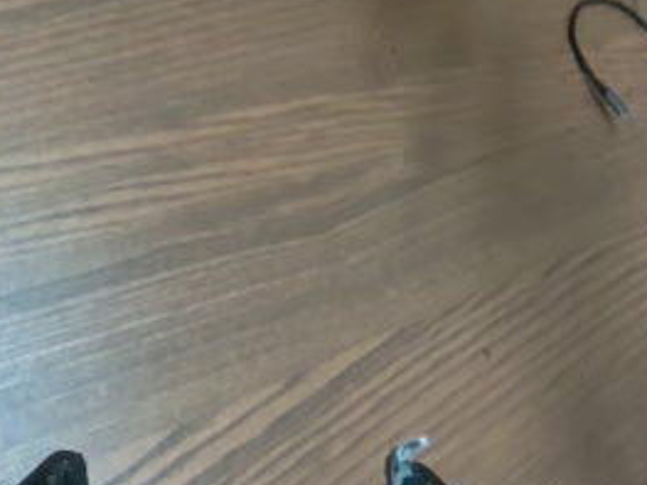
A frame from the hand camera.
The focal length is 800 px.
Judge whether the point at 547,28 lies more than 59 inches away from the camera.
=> no
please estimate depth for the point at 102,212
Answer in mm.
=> 426 millimeters
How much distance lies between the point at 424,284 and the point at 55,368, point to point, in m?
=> 0.245 meters
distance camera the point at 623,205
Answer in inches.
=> 26.3 inches
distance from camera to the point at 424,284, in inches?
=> 20.7 inches
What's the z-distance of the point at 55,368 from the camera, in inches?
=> 15.0 inches
